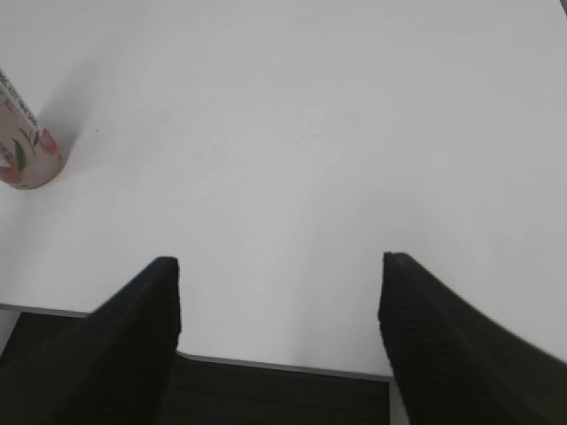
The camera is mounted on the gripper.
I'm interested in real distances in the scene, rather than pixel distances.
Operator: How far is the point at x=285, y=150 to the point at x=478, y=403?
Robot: ~0.397 m
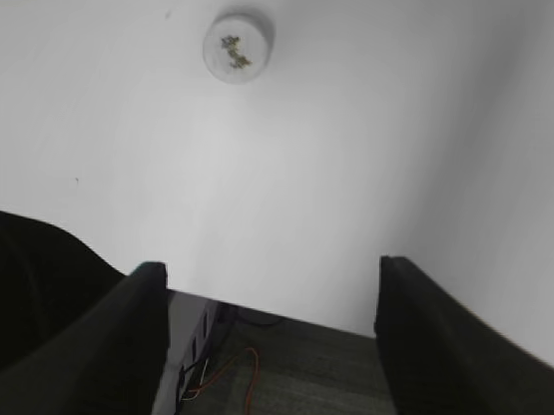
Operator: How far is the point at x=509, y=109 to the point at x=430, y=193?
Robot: ~0.051 m
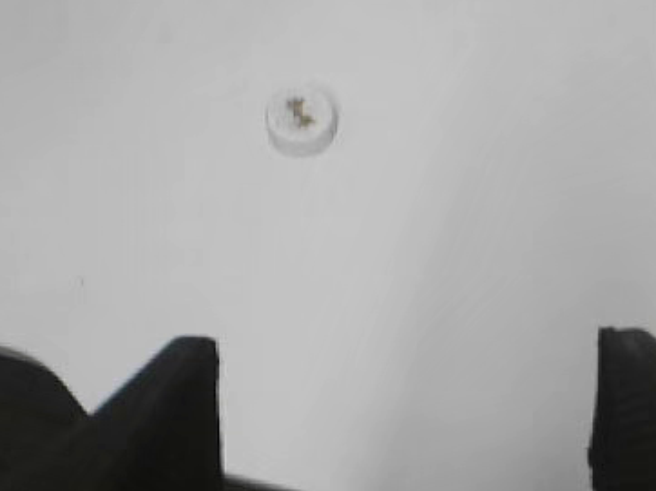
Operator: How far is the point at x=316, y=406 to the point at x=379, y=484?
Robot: ~0.038 m
